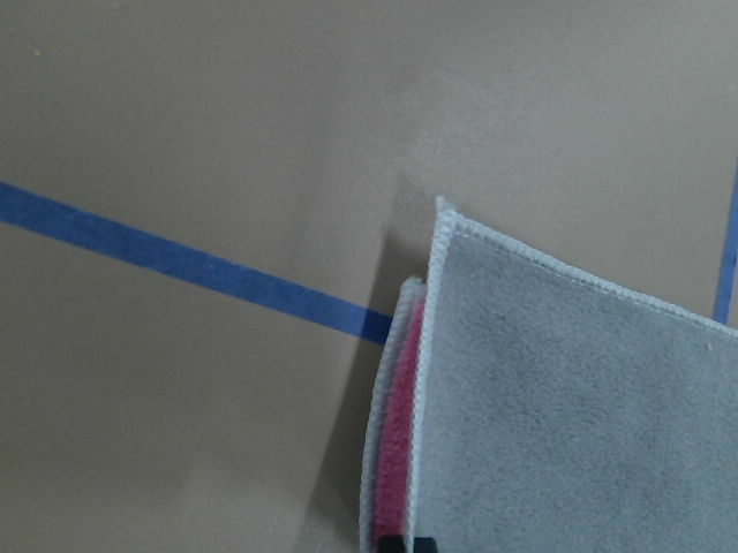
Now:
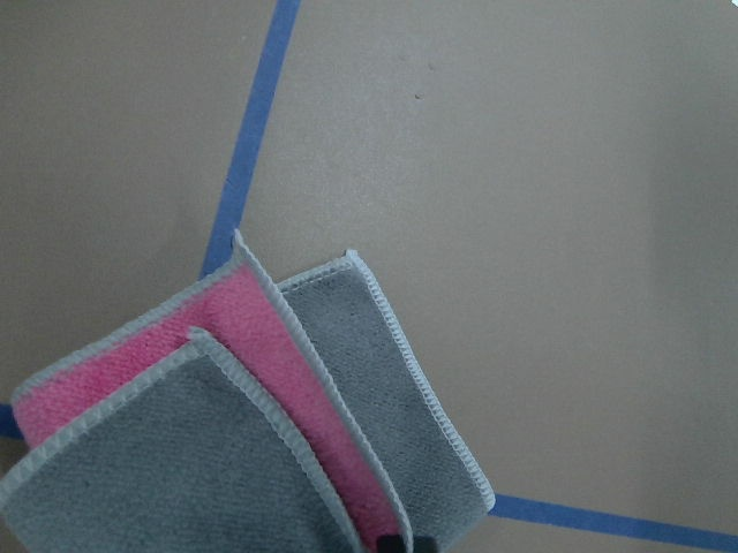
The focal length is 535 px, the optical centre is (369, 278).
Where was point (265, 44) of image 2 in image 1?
out of view
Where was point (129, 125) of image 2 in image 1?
[668, 152]
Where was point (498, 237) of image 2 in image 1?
out of view
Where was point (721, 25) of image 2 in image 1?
out of view
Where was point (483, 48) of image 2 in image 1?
out of view
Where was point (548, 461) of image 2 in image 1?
out of view
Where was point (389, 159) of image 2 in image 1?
out of view
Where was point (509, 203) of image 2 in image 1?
out of view
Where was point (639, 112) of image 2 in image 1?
out of view
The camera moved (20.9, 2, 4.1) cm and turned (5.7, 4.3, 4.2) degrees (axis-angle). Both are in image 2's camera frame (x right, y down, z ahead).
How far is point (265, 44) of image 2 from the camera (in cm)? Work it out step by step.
In image 1: out of view, so can't triangulate
Depth ≈ 24.5 cm
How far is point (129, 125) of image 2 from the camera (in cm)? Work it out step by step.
In image 1: (668, 152)
Lens distortion: small
Corrected for the turn = (668, 152) rotated by (-5.7, -4.3, -4.2) degrees = (605, 192)
Shift in x = 605 − 129 = 476 px
Pixels from centre = 605 − 369 = 236 px
Depth = (focal length × move right − pixels from centre × move ahead) ÷ shift = (535 × 20.9 − 236 × 4.1) ÷ 476 = (11181.5 − 967.6) ÷ 476 = 10213.9 ÷ 476 = 21.5 cm
